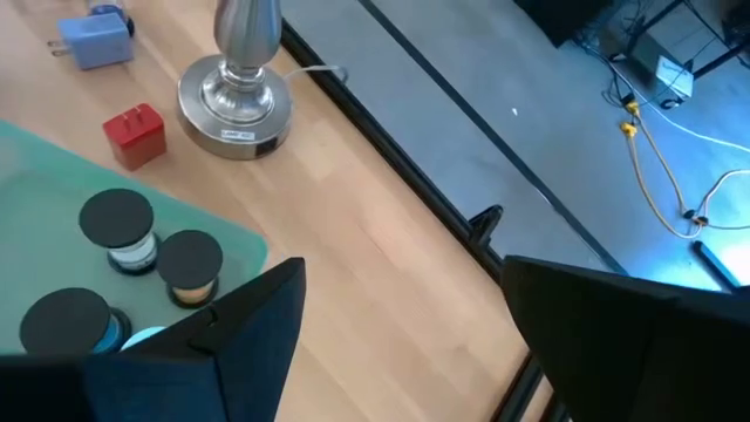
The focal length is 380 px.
Input: Tell me if the small red block at column 134, row 134 would slide into a 10 centimeters opening without touching the sides. Format: JSON
Output: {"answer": true}
Input: How much distance separates the camera from the blue block at column 95, row 42 in centimeters? A rough figure will do. Format: JSON
Output: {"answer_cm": 39}
Input: Measure how far the blue block at column 95, row 42 and the small red block at column 134, row 134 are from each other. In centimeters, please. A rough figure will do. Format: JSON
Output: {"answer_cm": 13}
